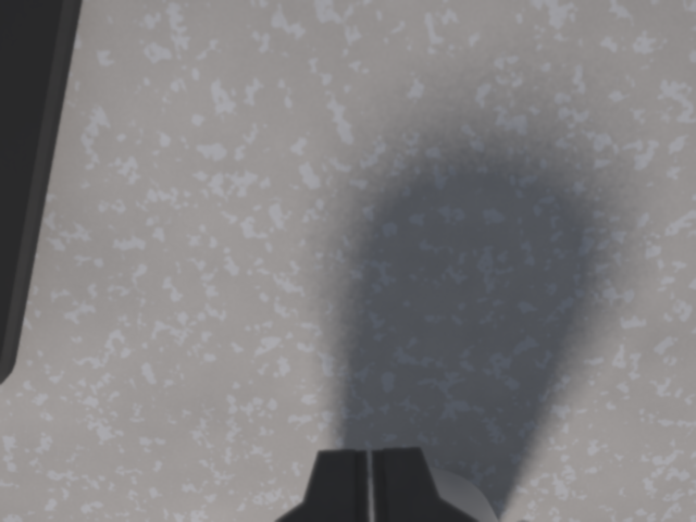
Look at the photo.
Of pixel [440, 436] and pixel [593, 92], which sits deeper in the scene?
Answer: pixel [440, 436]
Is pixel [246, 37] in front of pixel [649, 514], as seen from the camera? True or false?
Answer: true
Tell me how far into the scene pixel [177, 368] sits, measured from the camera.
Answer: roughly 0.197 m
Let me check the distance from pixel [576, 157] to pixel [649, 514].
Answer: roughly 0.134 m
